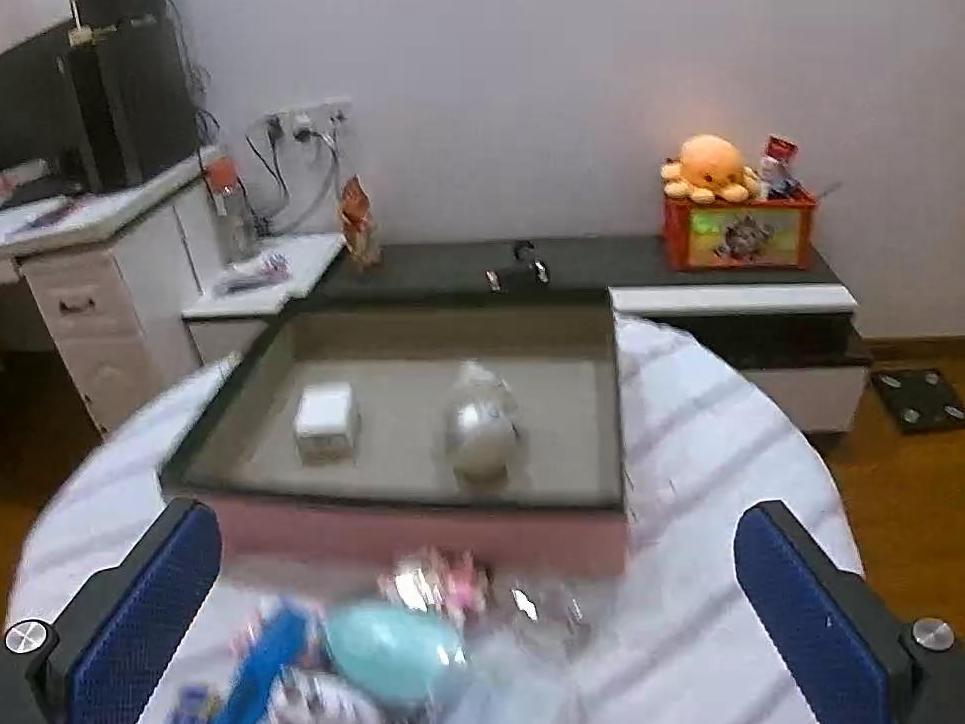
Suppose a light puff of air blows the white charger slightly toward the camera's left. Do the white charger and the white-and-silver toy end up further apart or closer together?
Further apart.
In photo terms, if a rope tied to the white charger is pulled rightwards, does the white charger move toward the centre or away from the centre?
Toward the centre.
